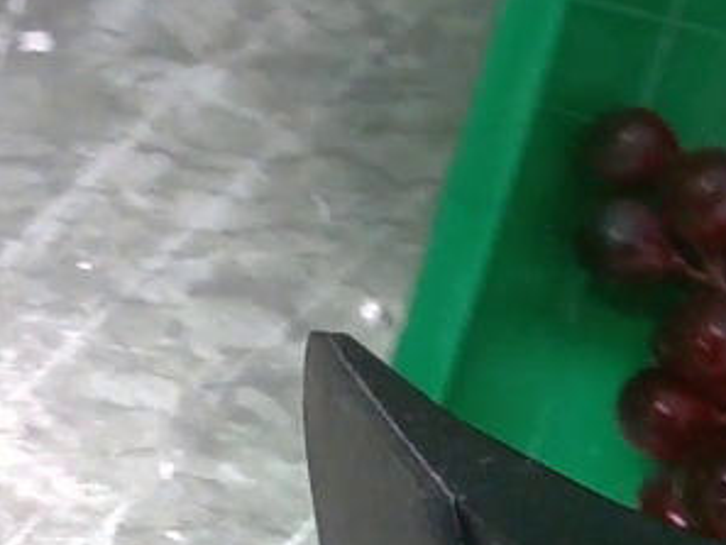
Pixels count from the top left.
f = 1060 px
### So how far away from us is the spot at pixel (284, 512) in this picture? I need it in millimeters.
approx. 283 millimeters

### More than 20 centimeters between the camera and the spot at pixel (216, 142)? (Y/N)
Y

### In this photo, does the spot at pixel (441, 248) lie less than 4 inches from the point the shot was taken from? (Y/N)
N

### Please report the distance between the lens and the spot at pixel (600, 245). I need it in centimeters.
approx. 25.2 centimeters

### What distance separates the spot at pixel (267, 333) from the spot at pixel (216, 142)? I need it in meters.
approx. 0.051 meters

